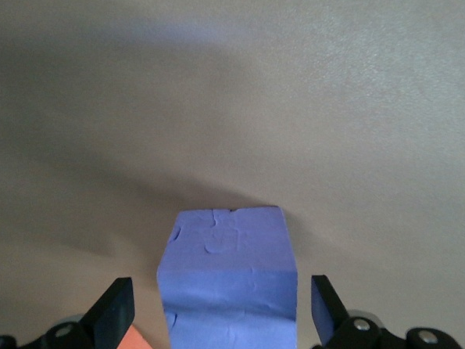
After turning this image a quarter turn counterclockwise, is the orange block at (133, 345) below or above the light blue block at (228, 270)?
[a] below [b] above
Answer:
[a] below
If this image were shown on a transparent display and viewed from its back, is the orange block at (133, 345) to the right or left of the light blue block at (228, 270)?
[a] right [b] left
Answer:
[a] right
If the gripper ignored the item closer to the image's top edge, which of the orange block at (133, 345) or the light blue block at (228, 270) would it pick?
[a] the orange block [b] the light blue block
Answer:
[a] the orange block
Assuming identical actual sizes, which would cover fewer pixels: the orange block at (133, 345) or the light blue block at (228, 270)?
[a] the orange block [b] the light blue block
Answer:
[a] the orange block
